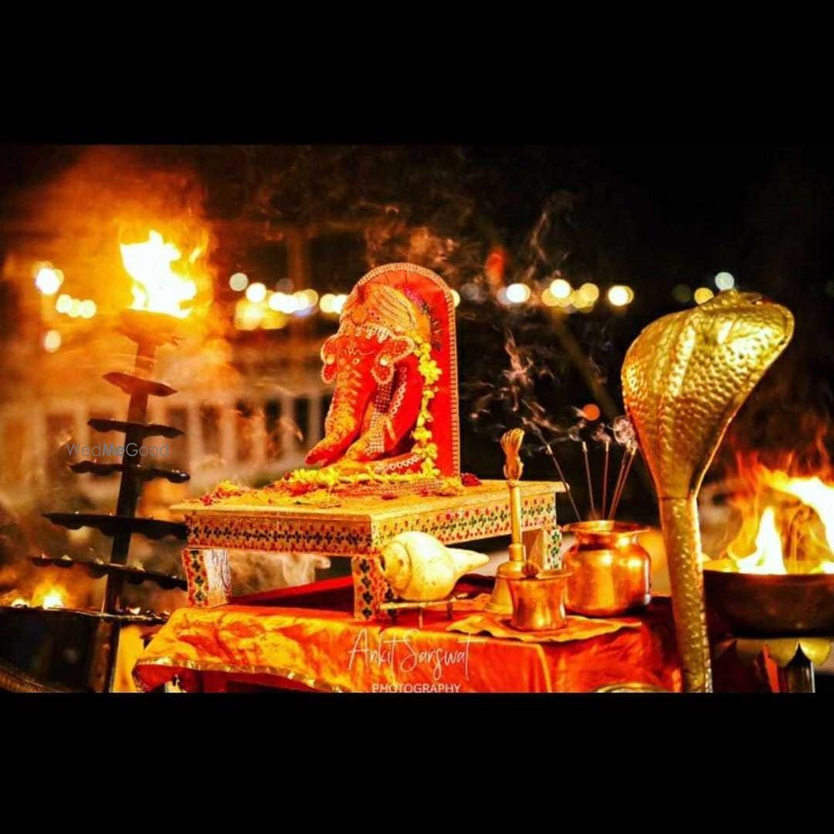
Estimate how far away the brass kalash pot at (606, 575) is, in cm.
362.5
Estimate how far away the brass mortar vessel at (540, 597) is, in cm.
342.8
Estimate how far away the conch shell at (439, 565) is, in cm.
372.9
